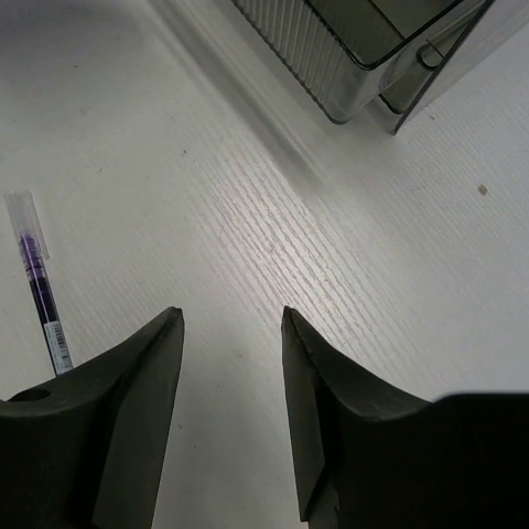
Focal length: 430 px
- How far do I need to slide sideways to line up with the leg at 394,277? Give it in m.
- Not found
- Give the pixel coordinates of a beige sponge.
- Not in this picture
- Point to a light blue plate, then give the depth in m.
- Light blue plate not found
